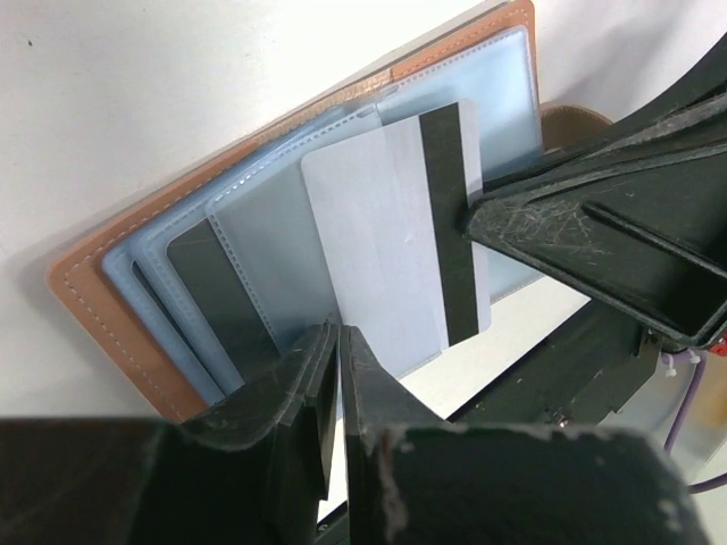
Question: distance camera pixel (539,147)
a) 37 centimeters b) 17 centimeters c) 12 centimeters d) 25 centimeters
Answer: b

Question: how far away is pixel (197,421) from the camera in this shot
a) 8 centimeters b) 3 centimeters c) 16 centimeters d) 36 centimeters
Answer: a

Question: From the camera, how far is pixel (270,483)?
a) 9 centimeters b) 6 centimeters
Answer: b

